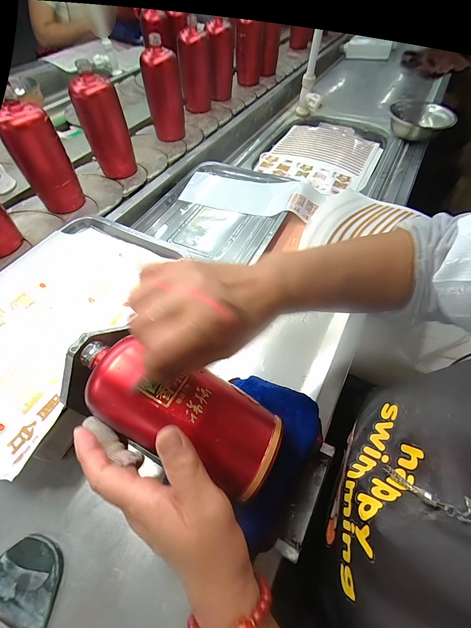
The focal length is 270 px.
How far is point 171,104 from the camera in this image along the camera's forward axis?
656 mm

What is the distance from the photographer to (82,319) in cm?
37.3

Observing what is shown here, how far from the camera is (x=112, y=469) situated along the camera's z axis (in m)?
0.193

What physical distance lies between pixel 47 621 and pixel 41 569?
0.128 ft

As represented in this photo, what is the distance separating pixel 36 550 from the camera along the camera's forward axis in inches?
10.34

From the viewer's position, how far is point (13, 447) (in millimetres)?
263

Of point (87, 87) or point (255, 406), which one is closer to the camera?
point (255, 406)

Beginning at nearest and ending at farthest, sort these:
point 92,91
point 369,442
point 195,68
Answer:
point 369,442, point 92,91, point 195,68

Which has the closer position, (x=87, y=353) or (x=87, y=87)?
(x=87, y=353)

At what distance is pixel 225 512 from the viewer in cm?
17.5

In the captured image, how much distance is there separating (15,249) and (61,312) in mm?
224

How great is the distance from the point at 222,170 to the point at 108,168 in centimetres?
25.8

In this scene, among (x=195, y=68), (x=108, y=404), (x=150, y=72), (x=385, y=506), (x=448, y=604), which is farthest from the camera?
(x=195, y=68)

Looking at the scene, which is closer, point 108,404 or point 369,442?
point 108,404

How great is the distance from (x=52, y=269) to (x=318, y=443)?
44.6 centimetres

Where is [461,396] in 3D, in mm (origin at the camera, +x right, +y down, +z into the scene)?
(162, 59, 195)

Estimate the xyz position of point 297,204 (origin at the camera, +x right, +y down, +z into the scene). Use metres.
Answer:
(0.124, -0.220, 0.547)

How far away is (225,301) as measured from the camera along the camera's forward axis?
178 millimetres

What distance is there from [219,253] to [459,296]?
376 mm

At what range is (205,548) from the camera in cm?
16.3

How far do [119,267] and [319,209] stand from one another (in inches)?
14.99

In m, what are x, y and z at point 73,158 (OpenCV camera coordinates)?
(-0.400, -0.384, 0.674)

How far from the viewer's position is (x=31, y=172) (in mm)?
485
